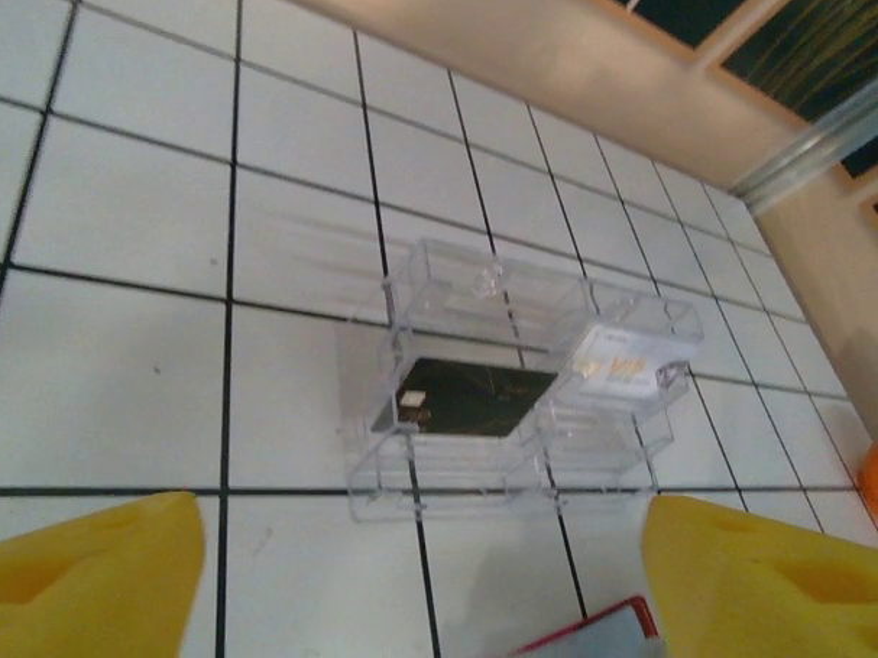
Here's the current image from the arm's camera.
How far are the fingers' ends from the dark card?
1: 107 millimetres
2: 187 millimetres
2
